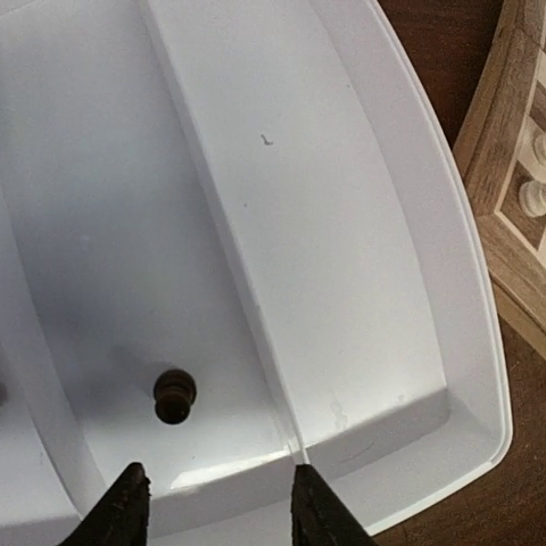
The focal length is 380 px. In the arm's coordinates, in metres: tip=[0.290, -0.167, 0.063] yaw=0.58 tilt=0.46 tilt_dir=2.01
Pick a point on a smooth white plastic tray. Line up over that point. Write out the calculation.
Smooth white plastic tray: pixel (213, 188)
Going straight down, the gripper lands at: (212, 423)
Error right in the image: about 0.000 m
Error up in the image: about 0.091 m
Image right, in the arm's axes = (cos(yaw), sin(yaw)) = (cos(0.58), sin(0.58)) = (0.836, 0.548)
Image up, in the arm's axes = (-sin(yaw), cos(yaw)) = (-0.548, 0.836)
Move = error right * image right + error up * image up = 0.000 * (0.836, 0.548) + 0.091 * (-0.548, 0.836) = (-0.050, 0.076) m
Target = tip + move = (0.290, -0.167) + (-0.050, 0.076) = (0.240, -0.091) m
Distance to move = sqrt((-0.050)^2 + 0.076^2) = 0.091 m
Lined up before the move (within 0.02 m)? 0.091 >= 0.02, so no
